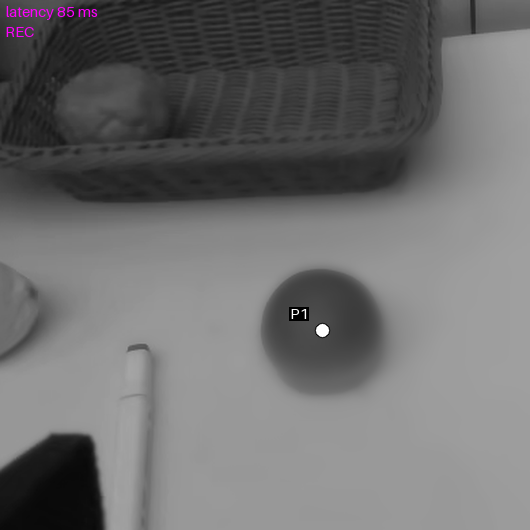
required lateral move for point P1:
left
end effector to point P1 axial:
0.264 m
